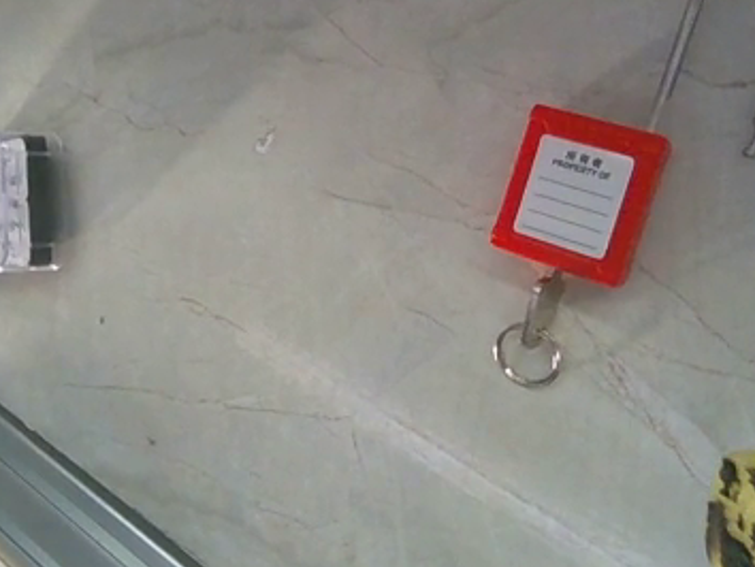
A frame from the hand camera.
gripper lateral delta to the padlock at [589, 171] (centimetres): right 8.8
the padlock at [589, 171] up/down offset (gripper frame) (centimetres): down 3.0
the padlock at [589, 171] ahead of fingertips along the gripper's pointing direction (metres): 0.149
